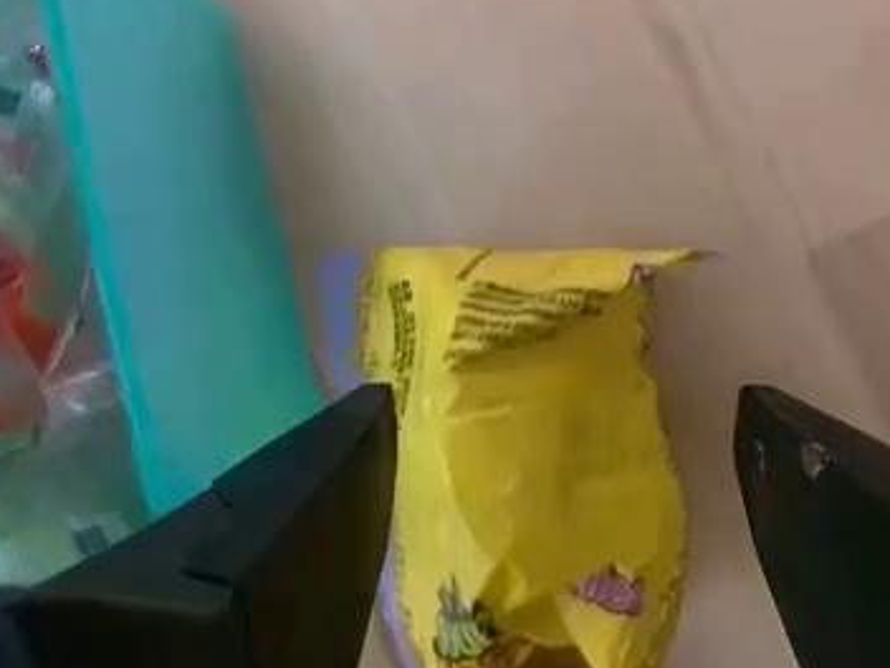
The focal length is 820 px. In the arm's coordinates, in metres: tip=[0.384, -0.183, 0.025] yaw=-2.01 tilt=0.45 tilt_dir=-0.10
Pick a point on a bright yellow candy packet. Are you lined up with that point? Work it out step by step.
Bright yellow candy packet: at (522, 466)
Going straight down, the gripper lands at: (580, 422)
Offset right in the picture ≈ -0.008 m
Offset up in the picture ≈ -0.006 m
Picture right, in the arm's axes = (cos(yaw), sin(yaw)) = (cos(-2.01), sin(-2.01)) = (-0.425, -0.905)
Picture up, in the arm's axes = (-sin(yaw), cos(yaw)) = (0.905, -0.425)
Move = offset right × picture right + offset up × picture up = -0.008 × (-0.425, -0.905) + (-0.006) × (0.905, -0.425) = (-0.002, 0.010) m
Target = tip + move = (0.384, -0.183) + (-0.002, 0.010) = (0.382, -0.173) m
Distance to move = √((-0.002)² + 0.010²) = 0.010 m
Lined up (within 0.02 m)? 0.010 < 0.02, so yes
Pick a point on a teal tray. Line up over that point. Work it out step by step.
Teal tray: at (168, 279)
Going straight down, the gripper lands at: (580, 422)
Offset right in the picture ≈ -0.051 m
Offset up in the picture ≈ 0.019 m
Picture right, in the arm's axes = (cos(yaw), sin(yaw)) = (cos(-2.01), sin(-2.01)) = (-0.425, -0.905)
Picture up, in the arm's axes = (-sin(yaw), cos(yaw)) = (0.905, -0.425)
Move = offset right × picture right + offset up × picture up = -0.051 × (-0.425, -0.905) + 0.019 × (0.905, -0.425) = (0.039, 0.038) m
Target = tip + move = (0.384, -0.183) + (0.039, 0.038) = (0.423, -0.145) m
Distance to move = √(0.039² + 0.038²) = 0.054 m
Lined up before moving (within 0.02 m)? 0.054 ≥ 0.02, so no
